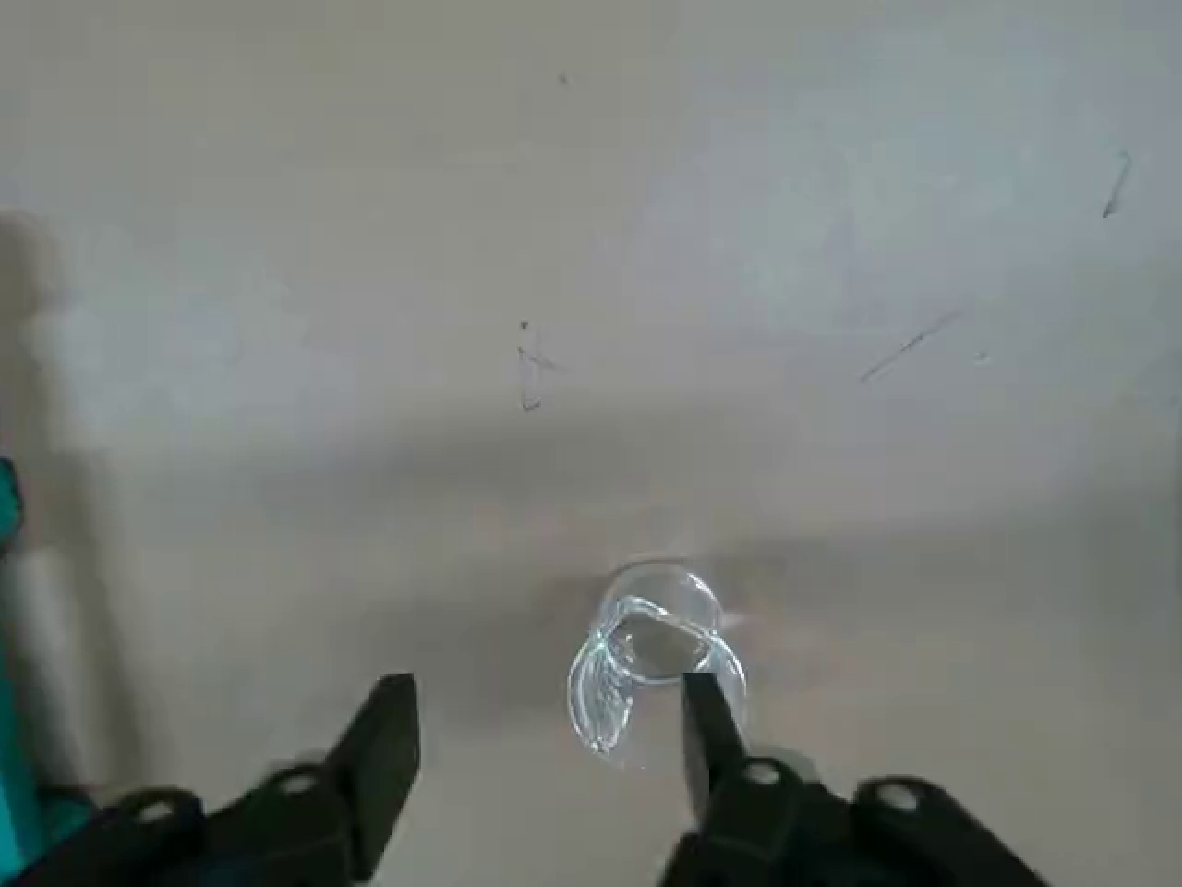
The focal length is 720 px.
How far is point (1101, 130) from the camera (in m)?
0.216
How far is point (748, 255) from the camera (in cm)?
23.3
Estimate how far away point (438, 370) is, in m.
0.249
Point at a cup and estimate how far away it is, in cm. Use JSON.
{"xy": [647, 660], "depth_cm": 25.6}
